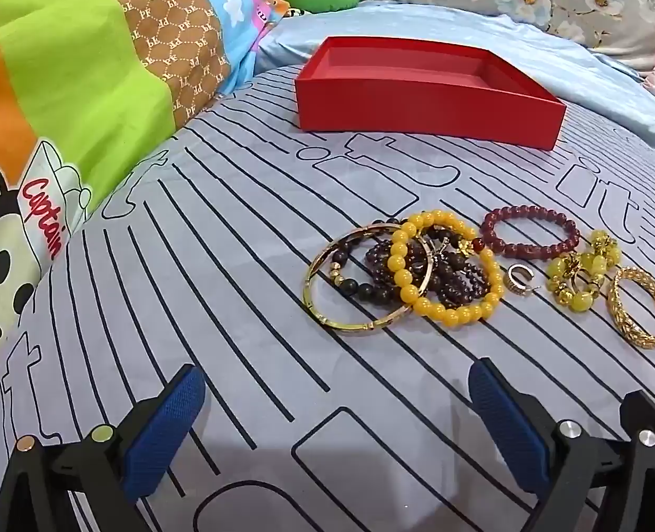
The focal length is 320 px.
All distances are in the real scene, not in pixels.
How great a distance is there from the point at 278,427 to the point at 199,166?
0.207 metres

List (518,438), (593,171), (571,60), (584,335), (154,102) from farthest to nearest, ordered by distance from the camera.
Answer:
1. (571,60)
2. (154,102)
3. (593,171)
4. (584,335)
5. (518,438)

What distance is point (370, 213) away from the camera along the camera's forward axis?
0.188 meters

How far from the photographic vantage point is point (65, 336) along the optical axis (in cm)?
13.8

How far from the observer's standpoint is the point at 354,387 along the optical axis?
0.122 m

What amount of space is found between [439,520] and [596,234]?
19.1cm

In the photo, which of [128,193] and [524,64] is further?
[524,64]

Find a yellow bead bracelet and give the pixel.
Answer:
(444, 314)

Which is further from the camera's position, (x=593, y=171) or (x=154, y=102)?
(x=154, y=102)

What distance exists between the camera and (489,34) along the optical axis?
58.6 cm

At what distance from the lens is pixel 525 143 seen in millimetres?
238

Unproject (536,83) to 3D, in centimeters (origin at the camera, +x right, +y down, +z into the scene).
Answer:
(21.5, -19.0, 24.2)

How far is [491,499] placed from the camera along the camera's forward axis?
84 millimetres

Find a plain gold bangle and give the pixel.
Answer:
[334,316]

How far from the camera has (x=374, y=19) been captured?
2.023ft

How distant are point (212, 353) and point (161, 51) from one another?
0.349 m

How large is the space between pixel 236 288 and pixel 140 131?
22.2cm

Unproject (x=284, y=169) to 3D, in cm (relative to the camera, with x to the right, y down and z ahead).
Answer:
(-3.1, -7.0, 22.4)

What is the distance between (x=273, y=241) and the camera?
0.178 m
